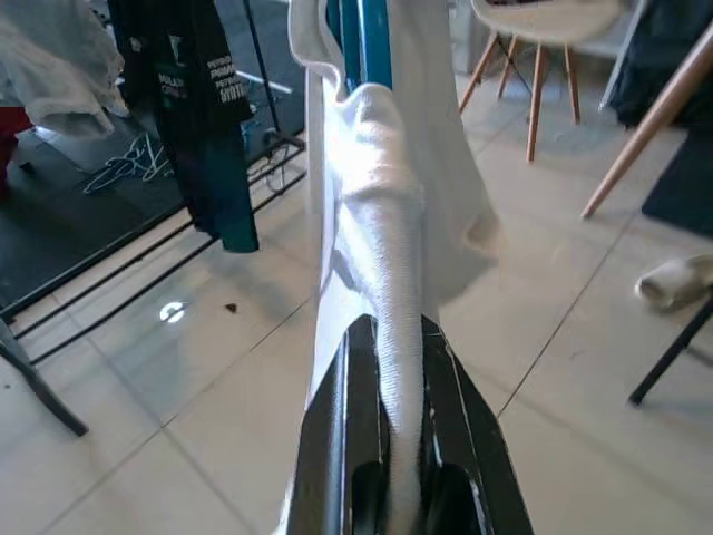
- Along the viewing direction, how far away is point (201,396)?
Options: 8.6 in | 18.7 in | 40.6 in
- 40.6 in
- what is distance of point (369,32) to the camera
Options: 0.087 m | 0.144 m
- 0.144 m
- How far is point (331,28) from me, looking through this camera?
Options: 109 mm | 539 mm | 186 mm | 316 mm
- 186 mm
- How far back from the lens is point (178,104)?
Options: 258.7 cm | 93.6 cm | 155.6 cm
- 93.6 cm
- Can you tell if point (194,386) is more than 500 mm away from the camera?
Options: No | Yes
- Yes
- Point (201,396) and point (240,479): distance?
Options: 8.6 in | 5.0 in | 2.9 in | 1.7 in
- 8.6 in
